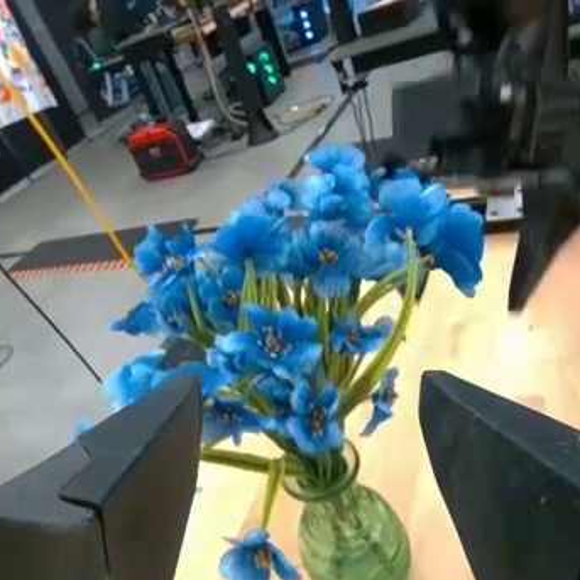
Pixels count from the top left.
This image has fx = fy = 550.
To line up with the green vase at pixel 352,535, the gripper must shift right.
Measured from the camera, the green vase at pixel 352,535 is 34 cm away.
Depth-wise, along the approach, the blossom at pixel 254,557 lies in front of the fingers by 5 cm.
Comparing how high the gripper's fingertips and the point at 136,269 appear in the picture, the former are lower.
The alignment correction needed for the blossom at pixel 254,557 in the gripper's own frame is 1 cm to the left and 9 cm down.
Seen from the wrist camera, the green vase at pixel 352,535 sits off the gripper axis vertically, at 19 cm down.
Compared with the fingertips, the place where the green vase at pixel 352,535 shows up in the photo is lower.
